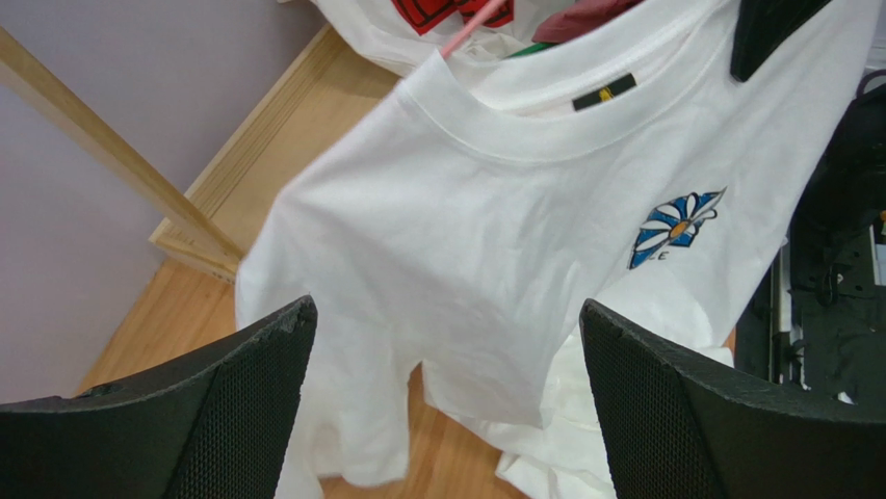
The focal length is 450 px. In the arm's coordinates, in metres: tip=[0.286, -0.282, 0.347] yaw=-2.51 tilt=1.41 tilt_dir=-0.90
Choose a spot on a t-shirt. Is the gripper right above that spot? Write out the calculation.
T-shirt: pixel (533, 187)
Spot straight below the gripper: (506, 439)
Error right in the image ≈ 0.036 m
Error up in the image ≈ 0.109 m
Image right, in the arm's axes = (cos(yaw), sin(yaw)) = (cos(-2.51), sin(-2.51)) = (-0.807, -0.590)
Image up, in the arm's axes = (-sin(yaw), cos(yaw)) = (0.590, -0.807)
Move = error right · image right + error up · image up = 0.036 · (-0.807, -0.590) + 0.109 · (0.590, -0.807) = (0.035, -0.109) m
New position = tip + move = (0.286, -0.282) + (0.035, -0.109) = (0.321, -0.391) m
Distance to move = √(0.035² + (-0.109)²) = 0.114 m
Lined up (within 0.02 m)? 0.114 ≥ 0.02, so no
